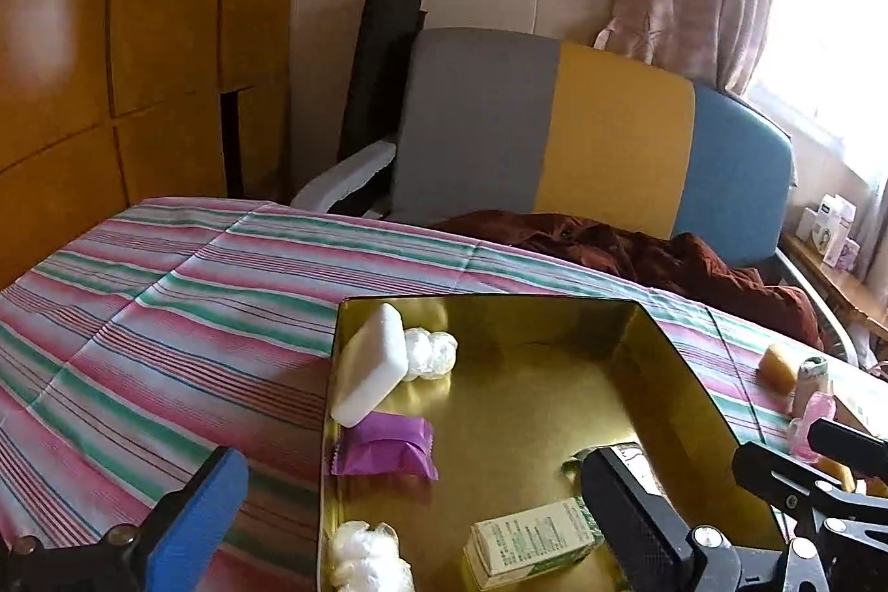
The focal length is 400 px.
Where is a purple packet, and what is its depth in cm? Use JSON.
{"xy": [386, 454], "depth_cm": 23.3}
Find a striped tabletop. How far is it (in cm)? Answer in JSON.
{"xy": [154, 345], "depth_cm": 32.6}
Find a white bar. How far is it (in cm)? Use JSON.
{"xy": [368, 374], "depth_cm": 23.8}
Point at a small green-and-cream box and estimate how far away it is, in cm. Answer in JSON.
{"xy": [530, 544], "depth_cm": 17.8}
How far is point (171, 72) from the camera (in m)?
0.68
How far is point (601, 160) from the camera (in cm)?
84.0
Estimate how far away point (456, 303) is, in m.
0.33
